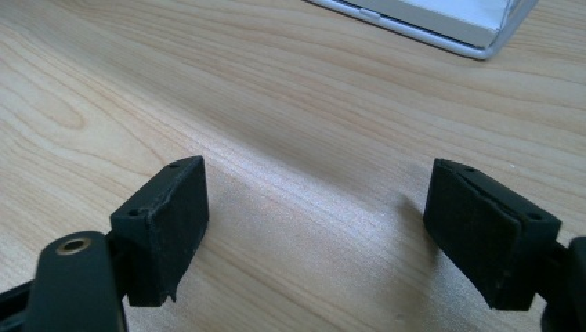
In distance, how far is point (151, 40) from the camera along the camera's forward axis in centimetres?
14.4

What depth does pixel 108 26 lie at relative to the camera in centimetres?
14.8

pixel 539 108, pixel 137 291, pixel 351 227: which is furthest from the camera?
pixel 539 108

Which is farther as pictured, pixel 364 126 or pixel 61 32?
pixel 61 32

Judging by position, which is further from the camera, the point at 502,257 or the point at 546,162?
the point at 546,162

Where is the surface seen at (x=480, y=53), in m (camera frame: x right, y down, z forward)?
(0.085, -0.051, 0.135)

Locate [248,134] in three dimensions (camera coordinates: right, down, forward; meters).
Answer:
(-0.018, -0.012, 0.119)

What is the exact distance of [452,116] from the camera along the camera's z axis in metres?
0.124

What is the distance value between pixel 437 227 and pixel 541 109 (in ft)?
0.280

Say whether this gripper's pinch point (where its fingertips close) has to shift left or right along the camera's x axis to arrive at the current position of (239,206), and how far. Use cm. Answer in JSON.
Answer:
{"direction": "left", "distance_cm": 2.7}

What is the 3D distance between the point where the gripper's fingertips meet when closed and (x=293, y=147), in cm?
1.7

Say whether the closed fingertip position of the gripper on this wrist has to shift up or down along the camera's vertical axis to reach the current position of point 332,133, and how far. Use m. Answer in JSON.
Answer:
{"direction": "up", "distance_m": 0.019}

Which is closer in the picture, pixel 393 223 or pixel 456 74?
pixel 393 223

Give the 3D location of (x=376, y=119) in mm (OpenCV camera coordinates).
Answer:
(35, -19, 123)

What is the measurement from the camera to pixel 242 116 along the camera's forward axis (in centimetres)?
12.3

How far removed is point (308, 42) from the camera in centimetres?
14.4

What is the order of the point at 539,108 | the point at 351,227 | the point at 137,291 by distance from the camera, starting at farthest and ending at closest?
1. the point at 539,108
2. the point at 351,227
3. the point at 137,291

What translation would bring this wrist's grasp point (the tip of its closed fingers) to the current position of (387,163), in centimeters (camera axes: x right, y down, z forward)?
(2.7, -0.7, 0.1)

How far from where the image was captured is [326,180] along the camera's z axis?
110 millimetres

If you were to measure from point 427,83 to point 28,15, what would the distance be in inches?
7.81

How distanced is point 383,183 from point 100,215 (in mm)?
101

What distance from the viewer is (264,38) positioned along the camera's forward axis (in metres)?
0.145

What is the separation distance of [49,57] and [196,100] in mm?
76

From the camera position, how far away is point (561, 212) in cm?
10.6

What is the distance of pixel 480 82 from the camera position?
13.3 centimetres

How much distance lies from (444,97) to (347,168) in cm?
5.7
